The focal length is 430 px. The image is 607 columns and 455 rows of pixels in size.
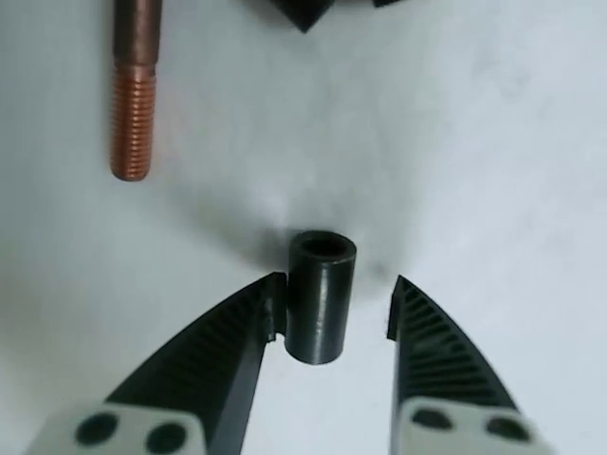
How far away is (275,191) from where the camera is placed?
0.115 meters

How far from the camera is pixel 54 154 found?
0.372ft

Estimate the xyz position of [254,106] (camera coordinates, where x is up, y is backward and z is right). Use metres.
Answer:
(0.030, -0.106, -0.014)

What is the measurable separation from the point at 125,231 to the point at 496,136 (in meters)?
0.102

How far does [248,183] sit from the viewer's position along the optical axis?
0.375 feet

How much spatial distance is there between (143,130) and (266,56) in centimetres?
3.5

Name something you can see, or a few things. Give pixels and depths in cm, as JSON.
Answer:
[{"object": "copper bolt", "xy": [134, 85], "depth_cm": 9.8}, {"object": "black sleeve", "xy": [321, 299], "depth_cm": 11.3}]

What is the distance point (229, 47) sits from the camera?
3.96 inches

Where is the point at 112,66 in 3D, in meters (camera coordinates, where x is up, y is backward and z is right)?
(0.039, -0.103, -0.048)

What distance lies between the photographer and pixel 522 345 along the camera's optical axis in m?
0.131

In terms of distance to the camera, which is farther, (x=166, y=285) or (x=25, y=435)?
(x=25, y=435)

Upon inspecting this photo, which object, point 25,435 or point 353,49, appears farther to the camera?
point 25,435

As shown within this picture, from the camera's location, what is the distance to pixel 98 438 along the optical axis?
70 millimetres

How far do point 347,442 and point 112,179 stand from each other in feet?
0.383

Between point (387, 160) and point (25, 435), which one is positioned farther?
point (25, 435)

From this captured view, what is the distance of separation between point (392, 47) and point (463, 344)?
6.9 centimetres

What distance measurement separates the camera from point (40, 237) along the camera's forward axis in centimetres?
12.4

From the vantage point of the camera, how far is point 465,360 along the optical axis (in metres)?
0.090
